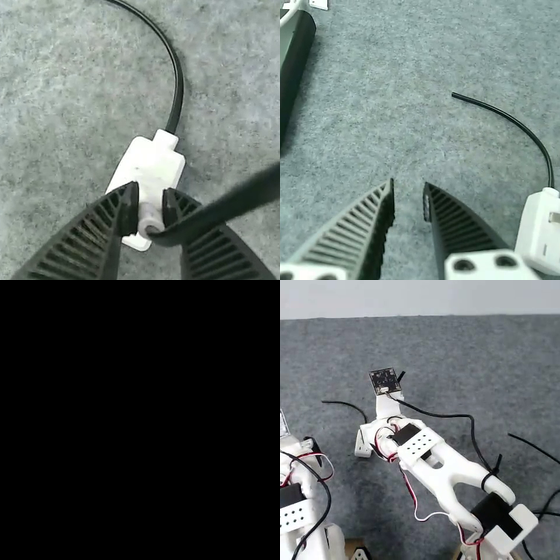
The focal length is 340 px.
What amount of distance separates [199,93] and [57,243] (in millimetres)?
109

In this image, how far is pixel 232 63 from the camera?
0.561 feet

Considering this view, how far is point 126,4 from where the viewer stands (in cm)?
19.3

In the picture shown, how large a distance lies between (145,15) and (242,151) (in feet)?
0.303

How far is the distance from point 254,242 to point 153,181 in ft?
0.192

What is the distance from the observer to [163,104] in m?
0.180

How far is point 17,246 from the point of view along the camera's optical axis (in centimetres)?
19.8

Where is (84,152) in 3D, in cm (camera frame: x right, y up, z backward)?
(-3.1, -0.7, -19.2)

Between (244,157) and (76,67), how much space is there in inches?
4.28

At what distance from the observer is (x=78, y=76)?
0.199 metres

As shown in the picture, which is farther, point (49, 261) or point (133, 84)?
point (133, 84)

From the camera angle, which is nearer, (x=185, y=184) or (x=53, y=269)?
(x=53, y=269)

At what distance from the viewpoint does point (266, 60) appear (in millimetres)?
165

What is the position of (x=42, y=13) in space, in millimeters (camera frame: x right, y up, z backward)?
(-59, 77, -213)

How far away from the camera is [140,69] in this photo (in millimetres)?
188

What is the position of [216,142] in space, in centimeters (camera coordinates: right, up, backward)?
(3.9, -0.1, -16.8)

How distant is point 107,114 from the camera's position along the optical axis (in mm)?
190

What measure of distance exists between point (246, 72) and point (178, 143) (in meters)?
0.051

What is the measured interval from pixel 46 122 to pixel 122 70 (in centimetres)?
5.4

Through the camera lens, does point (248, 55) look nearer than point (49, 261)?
No

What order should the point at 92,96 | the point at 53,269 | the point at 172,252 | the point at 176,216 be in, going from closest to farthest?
1. the point at 53,269
2. the point at 176,216
3. the point at 172,252
4. the point at 92,96

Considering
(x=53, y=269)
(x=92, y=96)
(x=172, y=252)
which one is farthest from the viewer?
(x=92, y=96)

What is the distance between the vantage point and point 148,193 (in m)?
0.143
